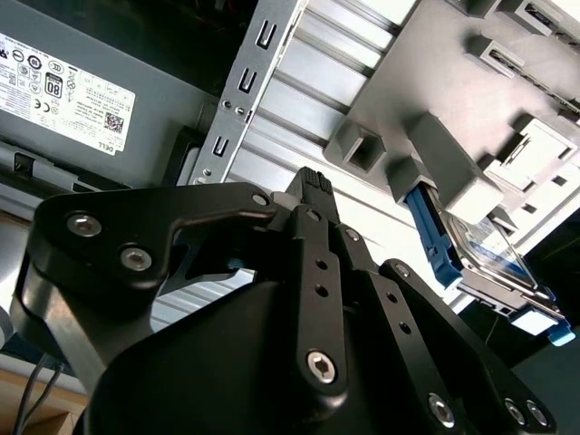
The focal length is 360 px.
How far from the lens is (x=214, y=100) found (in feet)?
0.623

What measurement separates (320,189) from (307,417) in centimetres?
10.2

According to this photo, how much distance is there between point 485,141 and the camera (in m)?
0.348

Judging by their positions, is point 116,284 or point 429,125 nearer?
point 116,284

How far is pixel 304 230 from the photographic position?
0.364 ft

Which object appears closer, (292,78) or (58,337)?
(58,337)

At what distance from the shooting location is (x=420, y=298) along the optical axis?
0.110 m

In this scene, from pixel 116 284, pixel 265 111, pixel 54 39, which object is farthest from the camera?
pixel 265 111

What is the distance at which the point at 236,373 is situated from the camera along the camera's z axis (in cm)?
6.4

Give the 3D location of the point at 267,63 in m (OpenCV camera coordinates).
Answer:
(-0.010, -0.070, 0.164)

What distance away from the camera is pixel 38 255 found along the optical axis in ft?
0.225

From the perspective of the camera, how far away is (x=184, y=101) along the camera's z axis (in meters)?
0.191

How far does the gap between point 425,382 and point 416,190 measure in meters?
0.288

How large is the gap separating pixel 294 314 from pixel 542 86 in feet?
1.159

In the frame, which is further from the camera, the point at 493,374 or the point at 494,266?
the point at 494,266

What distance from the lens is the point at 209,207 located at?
9.9 cm

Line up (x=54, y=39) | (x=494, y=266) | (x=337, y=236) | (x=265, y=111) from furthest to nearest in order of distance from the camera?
(x=265, y=111) → (x=494, y=266) → (x=54, y=39) → (x=337, y=236)

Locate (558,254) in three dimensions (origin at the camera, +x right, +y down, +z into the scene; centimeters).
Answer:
(106.4, 15.2, 139.8)

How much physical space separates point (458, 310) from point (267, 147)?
34.1 cm

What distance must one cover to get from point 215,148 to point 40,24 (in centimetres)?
10.3

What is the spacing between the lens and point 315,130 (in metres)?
0.360

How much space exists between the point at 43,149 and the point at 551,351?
2091 mm

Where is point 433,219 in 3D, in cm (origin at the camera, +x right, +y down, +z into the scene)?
(12.0, 0.3, 29.7)
